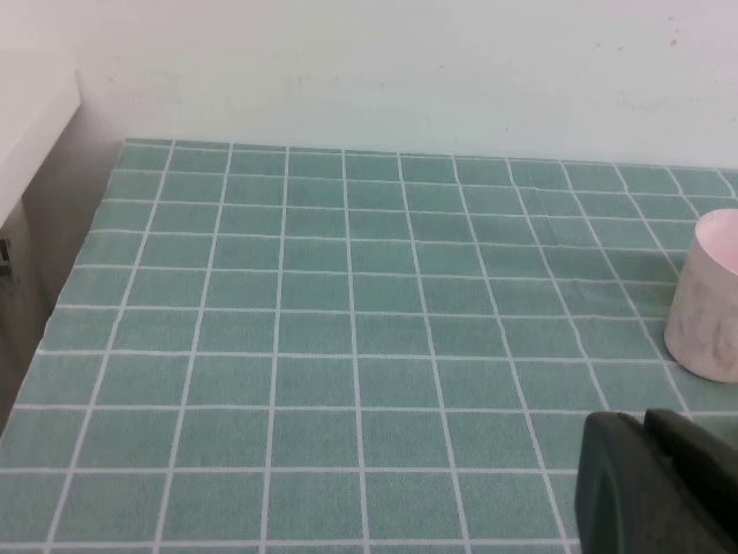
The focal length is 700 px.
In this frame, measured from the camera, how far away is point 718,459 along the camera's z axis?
95 mm

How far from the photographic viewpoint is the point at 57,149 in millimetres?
637

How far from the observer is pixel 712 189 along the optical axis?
646mm

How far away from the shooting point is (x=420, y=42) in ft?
1.947

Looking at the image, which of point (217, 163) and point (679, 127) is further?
point (679, 127)

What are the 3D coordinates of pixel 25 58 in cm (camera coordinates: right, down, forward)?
(-28.5, -18.6, 58.4)

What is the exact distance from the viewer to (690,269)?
44.5cm

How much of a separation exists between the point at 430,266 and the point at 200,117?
26.0 centimetres

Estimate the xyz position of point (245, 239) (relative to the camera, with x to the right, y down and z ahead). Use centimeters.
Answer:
(-9.4, -3.3, 52.5)

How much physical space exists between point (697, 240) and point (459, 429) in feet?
0.632

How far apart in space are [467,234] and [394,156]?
5.14 inches

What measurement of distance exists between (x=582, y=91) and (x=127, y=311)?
0.430m

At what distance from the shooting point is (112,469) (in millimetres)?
361

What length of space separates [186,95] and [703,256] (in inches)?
16.98

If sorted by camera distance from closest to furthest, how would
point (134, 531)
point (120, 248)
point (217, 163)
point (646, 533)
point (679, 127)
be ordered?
point (646, 533)
point (134, 531)
point (120, 248)
point (217, 163)
point (679, 127)

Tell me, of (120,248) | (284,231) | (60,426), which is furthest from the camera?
(284,231)

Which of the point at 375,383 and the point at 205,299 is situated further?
the point at 205,299

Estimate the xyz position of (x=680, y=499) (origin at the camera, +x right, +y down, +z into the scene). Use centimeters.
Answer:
(3.7, 2.6, 8.6)

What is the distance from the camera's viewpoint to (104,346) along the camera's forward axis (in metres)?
0.426

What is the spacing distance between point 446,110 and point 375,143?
0.234 ft

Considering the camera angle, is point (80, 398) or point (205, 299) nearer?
point (80, 398)

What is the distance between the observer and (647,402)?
0.430 metres

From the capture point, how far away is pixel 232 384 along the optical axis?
41.2 cm
